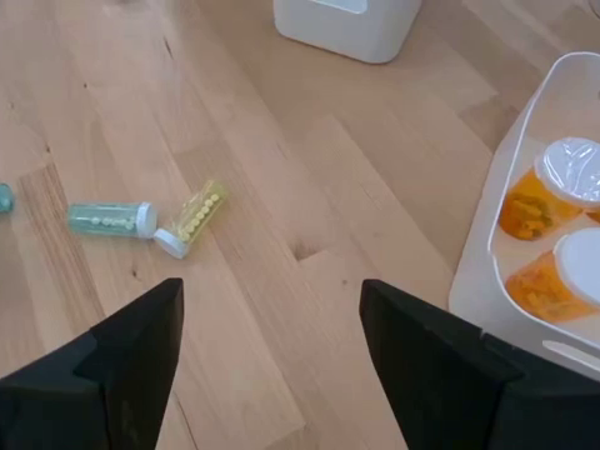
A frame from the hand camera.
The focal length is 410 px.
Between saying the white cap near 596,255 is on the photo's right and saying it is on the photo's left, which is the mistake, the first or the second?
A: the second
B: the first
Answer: A
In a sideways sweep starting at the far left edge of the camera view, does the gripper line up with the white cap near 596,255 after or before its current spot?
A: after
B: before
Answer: A
